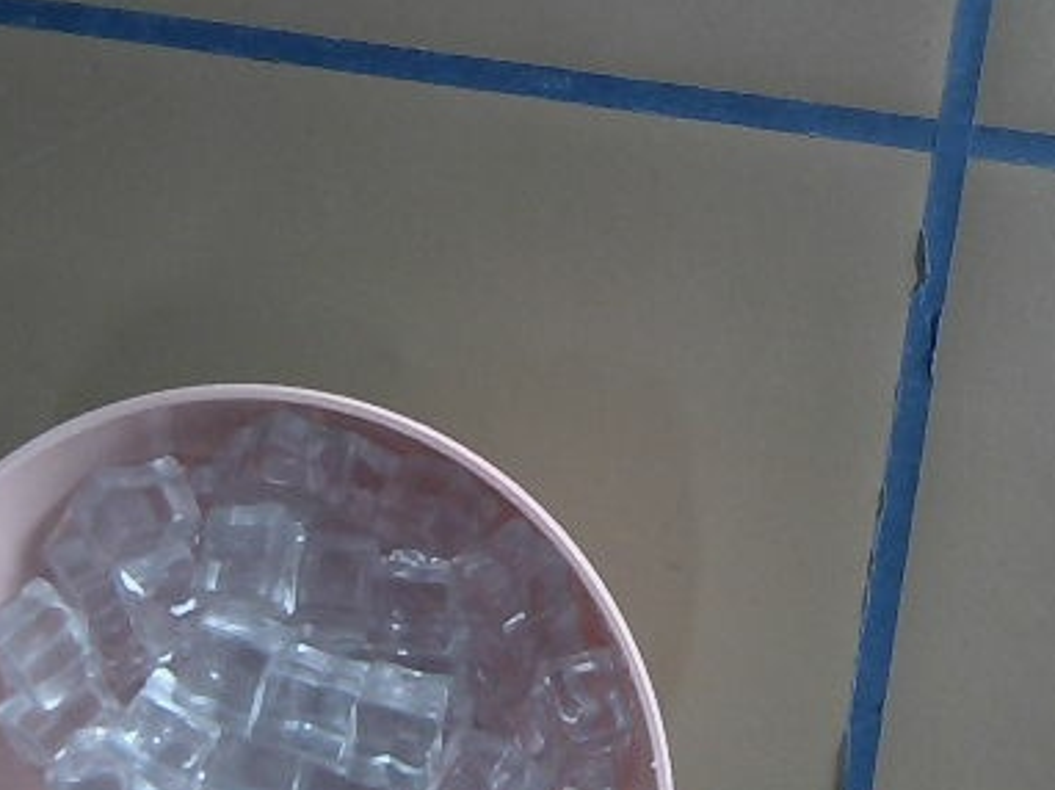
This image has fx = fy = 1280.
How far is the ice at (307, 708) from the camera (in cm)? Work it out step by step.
True size ≈ 2.5 cm
Opposite edges: (298, 749), (321, 649)
Size in the image = √((321 - 298)² + (749 - 649)²) = 103 px
Distance from the camera = focal length · true size / size in the image = 1280 · 2.5 / 103 = 31.1 cm
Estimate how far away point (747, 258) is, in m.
0.387
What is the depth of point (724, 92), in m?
0.389
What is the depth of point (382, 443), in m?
0.336
